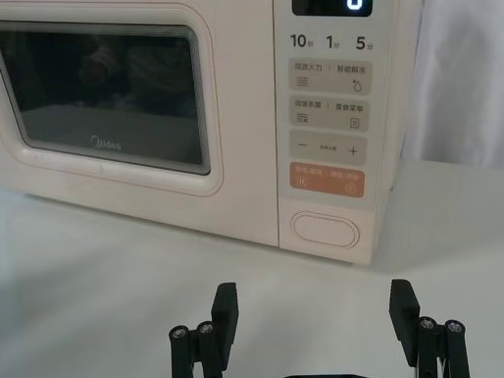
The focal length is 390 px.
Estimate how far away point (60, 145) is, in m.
0.387
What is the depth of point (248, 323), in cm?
28.4
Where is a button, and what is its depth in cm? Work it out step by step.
Pixel: (326, 229)
Edges: (291, 222), (359, 236)
Span in pixels = √((359 − 291)² + (236 − 222)²) = 69 px
True span ≈ 5.6 cm
Depth = focal length × true span / span in pixels = 390 × 5.6 / 69 = 31.7 cm
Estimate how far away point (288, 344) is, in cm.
26.8
